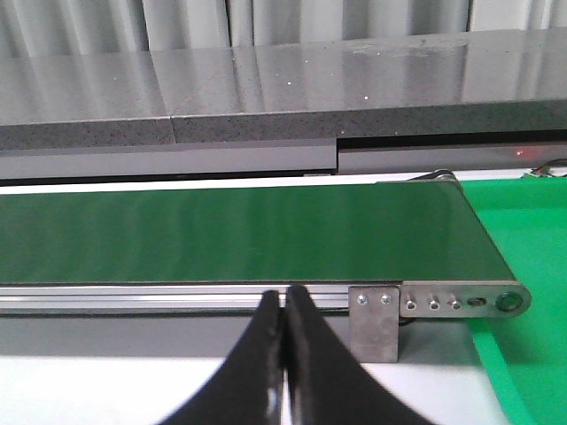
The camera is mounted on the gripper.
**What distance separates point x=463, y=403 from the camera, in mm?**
around 287 millimetres

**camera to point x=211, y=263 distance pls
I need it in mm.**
around 325 millimetres

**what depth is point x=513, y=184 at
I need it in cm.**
around 48.7 centimetres

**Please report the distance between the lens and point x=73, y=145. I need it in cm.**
around 61.9 centimetres

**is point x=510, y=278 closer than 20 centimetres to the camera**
no

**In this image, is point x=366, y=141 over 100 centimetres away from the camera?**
no

